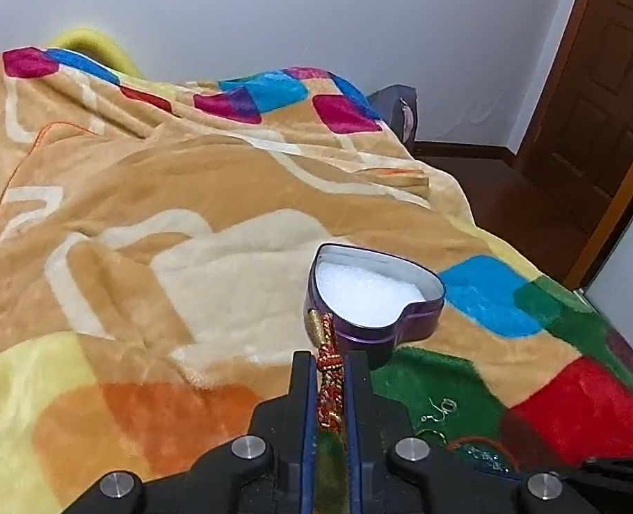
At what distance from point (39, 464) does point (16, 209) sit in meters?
0.354

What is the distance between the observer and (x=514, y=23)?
1625 millimetres

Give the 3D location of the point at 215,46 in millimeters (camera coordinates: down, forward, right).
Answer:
(-713, 1301, -348)

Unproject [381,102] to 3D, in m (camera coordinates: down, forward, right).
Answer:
(-0.571, 1.499, 0.237)

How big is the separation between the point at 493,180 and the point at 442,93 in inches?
20.31

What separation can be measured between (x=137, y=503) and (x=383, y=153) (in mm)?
716

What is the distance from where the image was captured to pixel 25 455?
138 mm

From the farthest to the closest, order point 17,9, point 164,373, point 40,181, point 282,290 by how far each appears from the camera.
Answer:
point 17,9 → point 40,181 → point 282,290 → point 164,373

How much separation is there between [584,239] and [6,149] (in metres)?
2.092

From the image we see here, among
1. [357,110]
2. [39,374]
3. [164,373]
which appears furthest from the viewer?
[357,110]

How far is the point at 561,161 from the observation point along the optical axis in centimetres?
183.4

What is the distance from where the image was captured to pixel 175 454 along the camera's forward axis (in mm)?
171

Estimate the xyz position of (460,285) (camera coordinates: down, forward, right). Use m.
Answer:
(0.025, 0.356, 0.125)

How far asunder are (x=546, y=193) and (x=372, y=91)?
106.1cm

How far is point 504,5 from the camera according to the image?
5.071 ft

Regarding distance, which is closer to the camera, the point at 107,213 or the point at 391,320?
the point at 391,320

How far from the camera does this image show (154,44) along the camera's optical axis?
121.5cm

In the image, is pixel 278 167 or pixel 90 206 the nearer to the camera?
pixel 90 206

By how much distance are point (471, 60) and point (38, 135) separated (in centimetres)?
178.6

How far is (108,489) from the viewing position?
0.063m

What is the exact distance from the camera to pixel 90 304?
256 mm

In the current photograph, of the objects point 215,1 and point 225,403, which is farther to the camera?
point 215,1

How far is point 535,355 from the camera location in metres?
0.288
